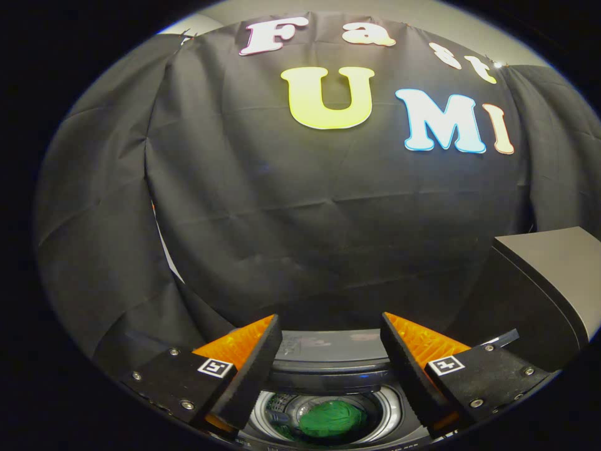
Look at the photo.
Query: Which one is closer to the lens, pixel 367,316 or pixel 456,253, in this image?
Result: pixel 456,253
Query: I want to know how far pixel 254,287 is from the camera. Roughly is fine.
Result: 70 centimeters
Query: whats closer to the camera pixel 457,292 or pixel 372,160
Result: pixel 372,160
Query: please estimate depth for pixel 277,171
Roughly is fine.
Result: 63 centimeters
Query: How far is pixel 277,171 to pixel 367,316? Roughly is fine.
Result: 78 centimeters
